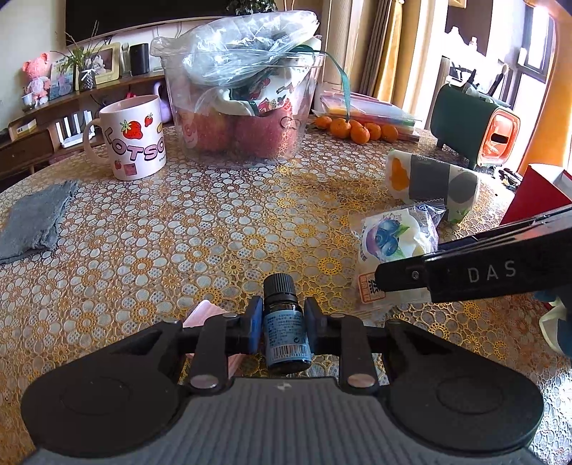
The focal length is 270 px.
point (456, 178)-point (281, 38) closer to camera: Point (456, 178).
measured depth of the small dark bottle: 13.3 cm.
